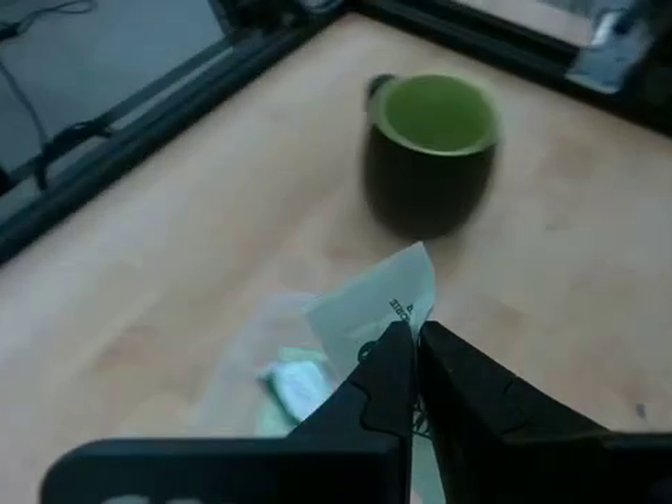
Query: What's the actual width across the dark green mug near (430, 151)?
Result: 90 millimetres
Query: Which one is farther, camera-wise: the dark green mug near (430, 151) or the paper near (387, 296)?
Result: The dark green mug
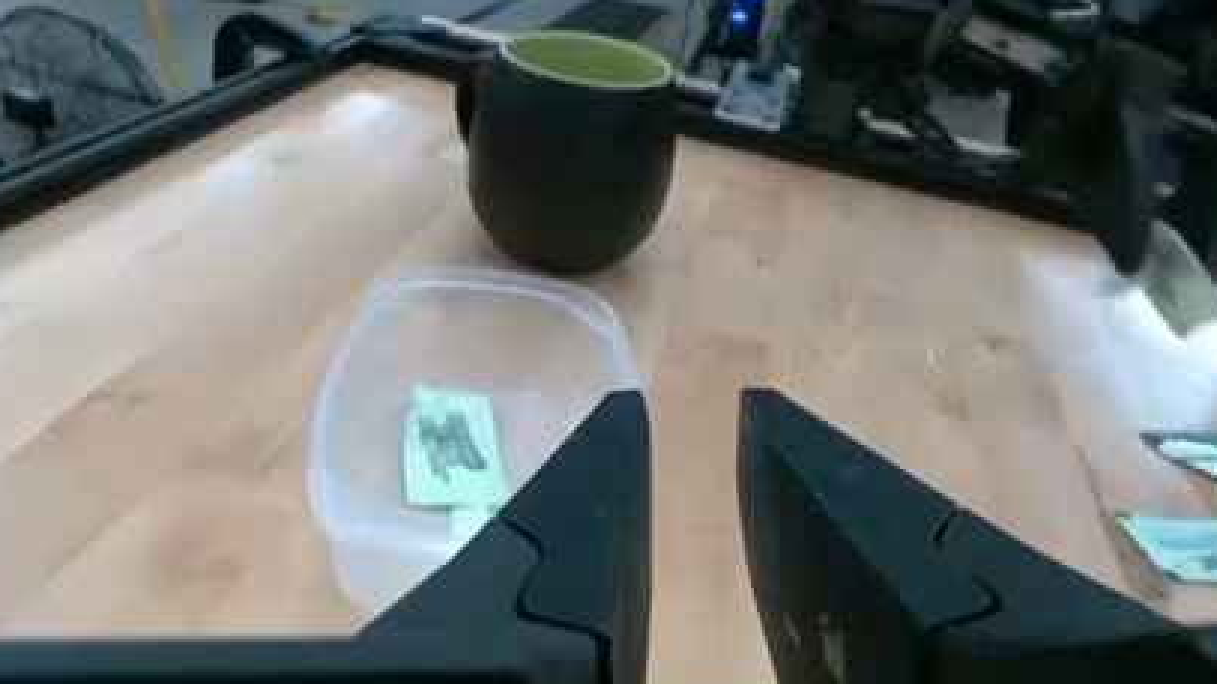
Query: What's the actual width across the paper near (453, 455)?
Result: 33 millimetres
